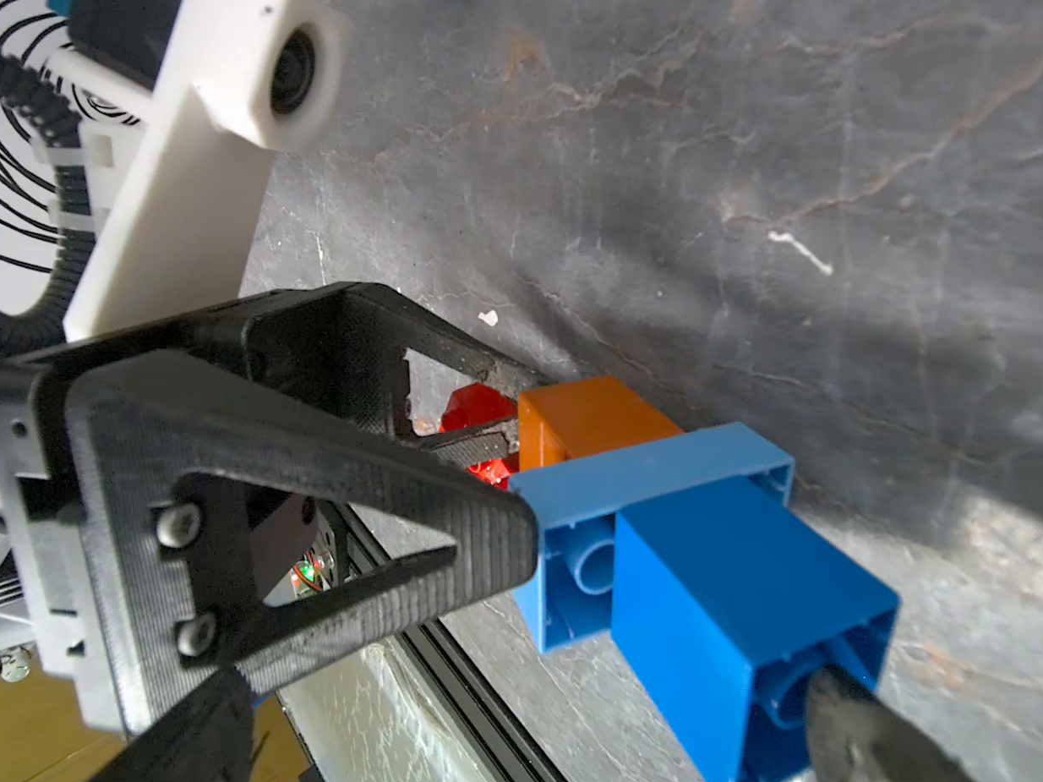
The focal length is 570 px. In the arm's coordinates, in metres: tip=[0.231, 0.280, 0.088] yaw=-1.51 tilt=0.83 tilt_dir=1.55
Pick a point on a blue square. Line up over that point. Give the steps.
Blue square: at (723, 634)
Spot straight below the gripper: (627, 612)
Offset right in the image ≈ 0.022 m
Offset up in the image ≈ 0.016 m (measured parallel to the ground, though from here the point appears below the landing spot)
Image right, in the arm's axes = (cos(yaw), sin(yaw)) = (cos(-1.51), sin(-1.51)) = (0.061, -0.998)
Image up, in the arm's axes = (-sin(yaw), cos(yaw)) = (0.998, 0.061)
Move = offset right × image right + offset up × image up = 0.022 × (0.061, -0.998) + 0.016 × (0.998, 0.061) = (0.017, -0.021) m
Goal = tip + move = (0.231, 0.280) + (0.017, -0.021) = (0.248, 0.259) m
Distance to move = √(0.017² + (-0.021)²) = 0.027 m
Already lined up (within 0.02 m)? 0.027 ≥ 0.02, so no
